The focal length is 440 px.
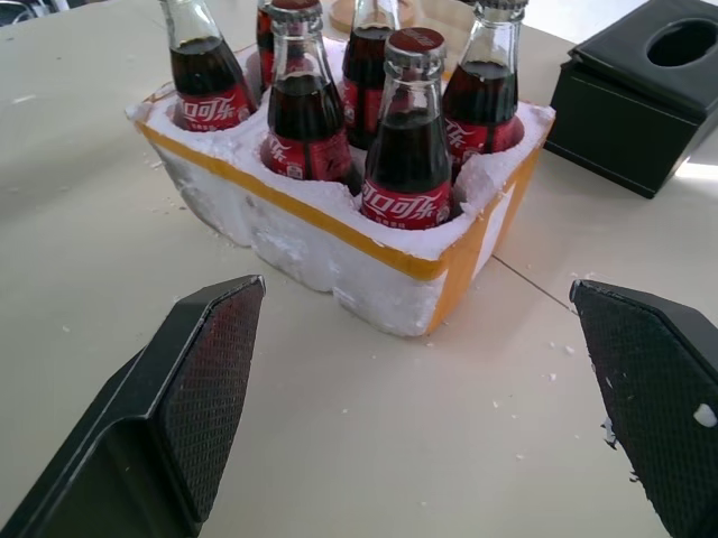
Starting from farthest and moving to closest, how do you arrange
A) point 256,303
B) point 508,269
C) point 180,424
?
1. point 508,269
2. point 256,303
3. point 180,424

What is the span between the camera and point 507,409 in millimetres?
280

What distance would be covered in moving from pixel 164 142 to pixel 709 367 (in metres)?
0.308

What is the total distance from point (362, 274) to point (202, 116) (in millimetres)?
151

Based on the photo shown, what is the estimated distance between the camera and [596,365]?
9.1cm

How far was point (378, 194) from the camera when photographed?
9.22 inches

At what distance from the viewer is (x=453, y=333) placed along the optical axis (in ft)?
1.033

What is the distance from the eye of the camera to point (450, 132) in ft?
0.887

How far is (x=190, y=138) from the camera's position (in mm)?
284

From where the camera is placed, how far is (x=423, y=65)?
198 millimetres

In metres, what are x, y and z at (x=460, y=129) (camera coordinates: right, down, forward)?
(0.065, -0.084, 0.266)

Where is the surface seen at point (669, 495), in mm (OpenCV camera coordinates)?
(49, 35, 68)

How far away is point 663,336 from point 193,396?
74 millimetres

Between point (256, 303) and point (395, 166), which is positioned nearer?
point (256, 303)

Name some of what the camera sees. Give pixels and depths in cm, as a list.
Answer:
- crate [448,269]: 24.0 cm
- black tissue box [641,105]: 37.0 cm

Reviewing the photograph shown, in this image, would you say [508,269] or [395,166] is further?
[508,269]

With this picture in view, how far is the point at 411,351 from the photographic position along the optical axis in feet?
1.003

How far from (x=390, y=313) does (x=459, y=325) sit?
0.221ft
